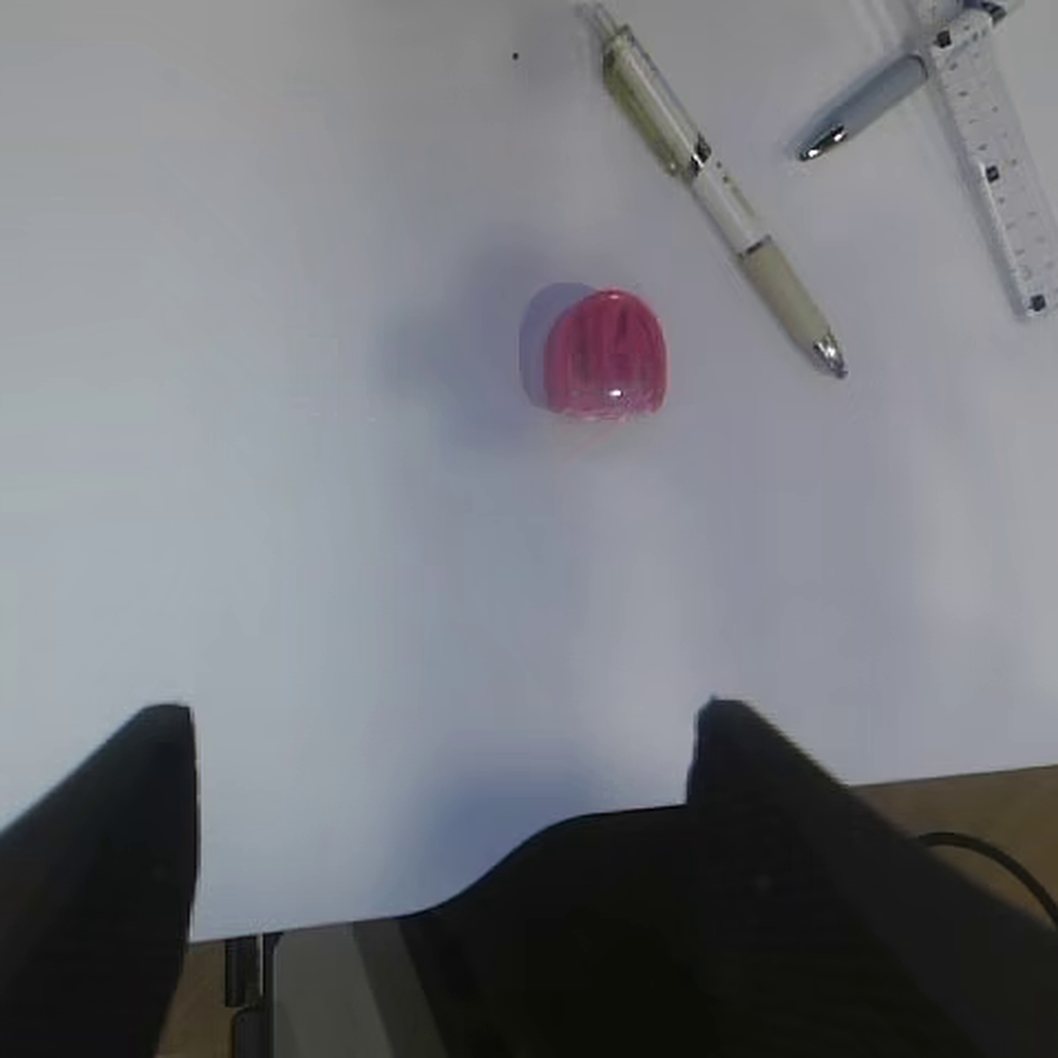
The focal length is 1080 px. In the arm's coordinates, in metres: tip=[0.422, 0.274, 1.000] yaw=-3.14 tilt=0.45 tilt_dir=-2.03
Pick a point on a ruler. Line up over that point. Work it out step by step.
Ruler: pixel (995, 160)
Spot straight below the gripper: (282, 619)
Gap right in the picture: about 0.250 m
Gap up in the picture: about 0.163 m
Picture right, in the arm's axes = (cos(yaw), sin(yaw)) = (cos(-3.14), sin(-3.14)) = (-1.000, -0.002)
Picture up, in the arm's axes = (-sin(yaw), cos(yaw)) = (0.002, -1.000)
Move = gap right * picture right + gap up * picture up = 0.250 * (-1.000, -0.002) + 0.163 * (0.002, -1.000) = (-0.250, -0.164) m
New position = tip + move = (0.422, 0.274) + (-0.250, -0.164) = (0.172, 0.110) m
Distance to move = sqrt((-0.250)^2 + (-0.164)^2) = 0.299 m
Already lined up (within 0.02 m)? 0.299 >= 0.02, so no
